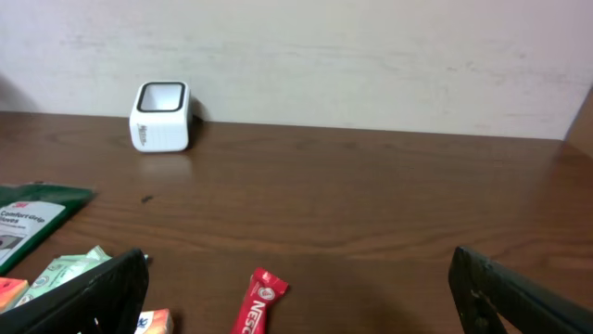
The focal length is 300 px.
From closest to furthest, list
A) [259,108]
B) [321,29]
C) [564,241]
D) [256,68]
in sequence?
[564,241]
[321,29]
[256,68]
[259,108]

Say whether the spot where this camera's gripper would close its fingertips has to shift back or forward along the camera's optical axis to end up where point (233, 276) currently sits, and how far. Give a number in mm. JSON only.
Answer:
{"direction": "forward", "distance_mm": 201}

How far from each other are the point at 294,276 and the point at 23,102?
2.223 ft

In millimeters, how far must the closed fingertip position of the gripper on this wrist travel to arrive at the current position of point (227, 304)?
205

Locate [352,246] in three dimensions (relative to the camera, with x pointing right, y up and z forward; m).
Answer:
(0.066, -0.091, 0.339)

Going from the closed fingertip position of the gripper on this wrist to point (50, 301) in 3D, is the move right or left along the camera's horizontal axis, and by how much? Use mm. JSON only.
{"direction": "left", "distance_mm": 52}

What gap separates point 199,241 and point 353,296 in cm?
17.3

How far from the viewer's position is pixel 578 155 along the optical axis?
0.57 metres

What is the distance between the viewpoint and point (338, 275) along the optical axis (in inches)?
11.94

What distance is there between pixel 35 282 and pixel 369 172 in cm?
41.5

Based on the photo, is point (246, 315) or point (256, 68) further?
point (256, 68)

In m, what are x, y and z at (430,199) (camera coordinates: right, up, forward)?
(0.193, -0.048, 0.422)

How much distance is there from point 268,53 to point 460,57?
1.147 ft

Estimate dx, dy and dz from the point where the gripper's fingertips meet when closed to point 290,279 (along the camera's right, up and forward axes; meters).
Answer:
(-0.003, -0.077, 0.200)

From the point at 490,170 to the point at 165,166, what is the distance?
532 mm

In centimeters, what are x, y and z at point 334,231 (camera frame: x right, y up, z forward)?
(4.9, -7.8, 35.7)

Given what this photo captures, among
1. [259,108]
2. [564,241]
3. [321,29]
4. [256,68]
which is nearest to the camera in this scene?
[564,241]

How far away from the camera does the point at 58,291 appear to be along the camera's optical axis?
0.222 feet

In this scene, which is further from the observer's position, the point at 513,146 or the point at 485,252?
the point at 513,146

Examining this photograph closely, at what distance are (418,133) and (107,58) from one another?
626 millimetres

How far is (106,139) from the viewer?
531mm

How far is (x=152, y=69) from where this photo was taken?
1.859 ft

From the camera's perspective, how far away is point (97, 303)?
0.238 feet

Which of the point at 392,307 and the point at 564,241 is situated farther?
the point at 564,241

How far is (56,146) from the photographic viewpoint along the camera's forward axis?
502mm

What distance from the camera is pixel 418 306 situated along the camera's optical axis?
0.906 feet

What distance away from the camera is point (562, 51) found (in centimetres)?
53.2
